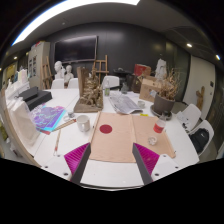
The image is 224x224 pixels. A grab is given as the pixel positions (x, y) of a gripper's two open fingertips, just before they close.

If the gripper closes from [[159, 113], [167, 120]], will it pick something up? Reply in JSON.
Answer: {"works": true}

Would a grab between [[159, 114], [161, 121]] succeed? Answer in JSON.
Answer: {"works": false, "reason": "slips"}

